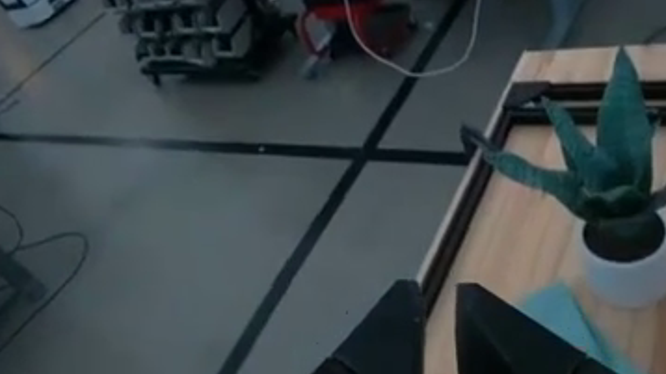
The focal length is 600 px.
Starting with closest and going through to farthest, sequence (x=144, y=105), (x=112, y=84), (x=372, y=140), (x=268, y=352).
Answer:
(x=268, y=352) → (x=372, y=140) → (x=144, y=105) → (x=112, y=84)

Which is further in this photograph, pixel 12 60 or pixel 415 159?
pixel 12 60

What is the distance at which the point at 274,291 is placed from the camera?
208.7 centimetres

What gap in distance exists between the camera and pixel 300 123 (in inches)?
110.87

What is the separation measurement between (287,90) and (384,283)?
1.483 meters

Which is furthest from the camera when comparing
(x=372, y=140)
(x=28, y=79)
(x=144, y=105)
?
(x=28, y=79)

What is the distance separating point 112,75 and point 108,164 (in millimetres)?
1116

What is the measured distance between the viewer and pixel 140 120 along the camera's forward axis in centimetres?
348.9

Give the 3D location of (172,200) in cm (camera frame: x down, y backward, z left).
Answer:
(6.1, -276.7, 71.6)

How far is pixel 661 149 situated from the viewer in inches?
29.51

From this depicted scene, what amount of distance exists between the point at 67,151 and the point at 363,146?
76.66 inches

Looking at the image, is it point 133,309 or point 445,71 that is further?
point 445,71

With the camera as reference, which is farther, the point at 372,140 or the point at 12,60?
the point at 12,60

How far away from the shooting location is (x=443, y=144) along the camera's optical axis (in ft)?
7.578

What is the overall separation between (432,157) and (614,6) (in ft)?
3.585

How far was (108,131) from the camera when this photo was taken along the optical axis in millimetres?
3534

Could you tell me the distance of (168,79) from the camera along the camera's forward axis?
3749 millimetres

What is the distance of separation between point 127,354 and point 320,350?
2.491 ft

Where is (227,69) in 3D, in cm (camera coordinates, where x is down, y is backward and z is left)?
(-64.3, -340.2, 57.2)

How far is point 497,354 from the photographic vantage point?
76 millimetres

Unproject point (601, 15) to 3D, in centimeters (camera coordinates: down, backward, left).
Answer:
(-73.3, -251.3, -115.2)

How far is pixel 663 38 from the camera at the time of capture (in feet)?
7.378

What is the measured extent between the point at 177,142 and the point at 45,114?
144.1cm
